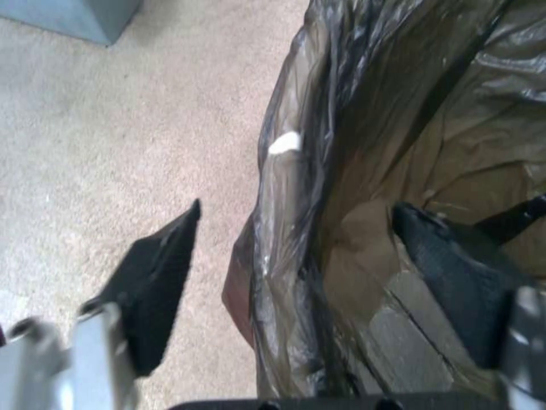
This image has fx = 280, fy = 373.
1. Estimate how far from the lens the surface at column 154, row 27 is. Use a full sentence.
From where the picture was taken, the surface at column 154, row 27 is about 19.1in away.
2. Find the distance between the surface at column 214, row 349 and the camera. Use a full sentence.
The range from the camera to the surface at column 214, row 349 is 11.4in.
3. Tell me the distance from the viewpoint to the surface at column 161, row 87. Use a full sentence.
Relative to the camera, the surface at column 161, row 87 sits at a depth of 16.9in.
4. Is it the surface at column 16, row 127 or the surface at column 110, row 199 that's farther from the camera? Use a full sentence.
Of the surface at column 16, row 127 and the surface at column 110, row 199, the one with the larger depth is the surface at column 16, row 127.
5. Find the real distance, not the image one, between the surface at column 167, row 154 and the surface at column 39, row 129. Use a full sentence.
Between the surface at column 167, row 154 and the surface at column 39, row 129, the distance is 8.6in.
6. Depth reading at the surface at column 39, row 129? Use a full sentence.
From the lens, the surface at column 39, row 129 is about 16.6in away.
